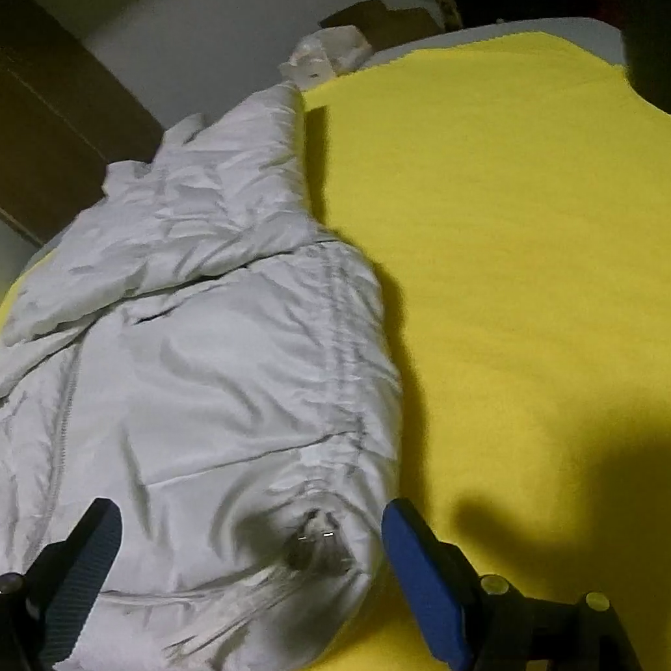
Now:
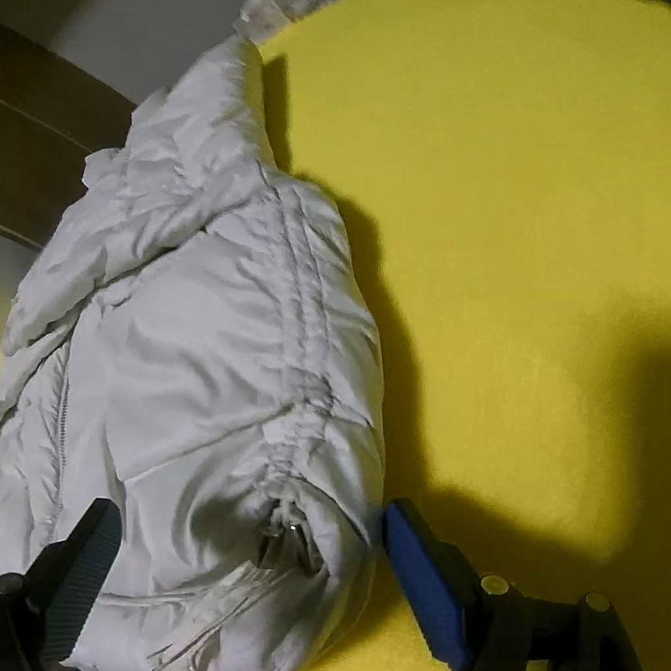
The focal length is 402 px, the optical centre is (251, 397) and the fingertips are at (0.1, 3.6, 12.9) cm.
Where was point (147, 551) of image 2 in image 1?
[172, 551]
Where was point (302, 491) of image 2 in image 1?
[341, 505]
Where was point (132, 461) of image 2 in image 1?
[163, 467]
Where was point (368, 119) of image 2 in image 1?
[402, 191]
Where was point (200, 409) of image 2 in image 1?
[242, 428]
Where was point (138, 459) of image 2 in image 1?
[171, 465]
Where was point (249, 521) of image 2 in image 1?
[289, 527]
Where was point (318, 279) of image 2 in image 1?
[358, 333]
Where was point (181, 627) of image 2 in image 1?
[197, 622]
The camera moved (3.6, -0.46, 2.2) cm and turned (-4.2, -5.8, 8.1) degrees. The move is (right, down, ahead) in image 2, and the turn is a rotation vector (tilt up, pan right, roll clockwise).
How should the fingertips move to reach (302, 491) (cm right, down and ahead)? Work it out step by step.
In image 1: (341, 505)
Lens distortion: small
With the camera's turn undone = (341, 505) rotated by (4.2, 5.8, -8.1) degrees = (396, 460)
Disparity in x = 396 − 302 = 94 px
Pixels from centre = 396 − 251 = 145 px
Depth = (focal length × move right − pixels from centre × move ahead) ÷ disparity = (402 × 3.6 − 145 × 2.2) ÷ 94 = (1447.2 − 319) ÷ 94 = 1128.2 ÷ 94 = 12.0 cm
Right of the camera = (x − centre x) × depth ÷ focal length = (302 − 251) × 12.0 ÷ 402 = 1.5 cm
Down from the camera = (y − centre y) × depth ÷ focal length = (491 − 397) × 12.0 ÷ 402 = 2.8 cm
Offset = (right, down, depth) − fingertips = (1.5, 2.8, 12.0) − (0.1, 3.6, 12.9) = (1.4, -0.8, -0.9) cm
Between the fingers? yes
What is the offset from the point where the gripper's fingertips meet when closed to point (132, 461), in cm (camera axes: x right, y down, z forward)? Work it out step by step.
In image 1: (163, 467)
Lens distortion: small
With the camera's turn undone = (163, 467) rotated by (4.2, 5.8, -8.1) degrees = (214, 445)
Disparity in x = 214 − 132 = 82 px
Pixels from centre = 214 − 251 = -37 px
Depth = (focal length × move right − pixels from centre × move ahead) ÷ disparity = (402 × 3.6 − (-37) × 2.2) ÷ 82 = (1447.2 − (-81.4)) ÷ 82 = 1528.6 ÷ 82 = 18.6 cm
Right of the camera ≈ -5.8 cm
Down from the camera ≈ 3.1 cm
Offset = (right, down, depth) − fingertips = (-5.8, 3.1, 18.6) − (0.1, 3.6, 12.9) = (-5.9, -0.5, 5.7) cm
Between the fingers? no
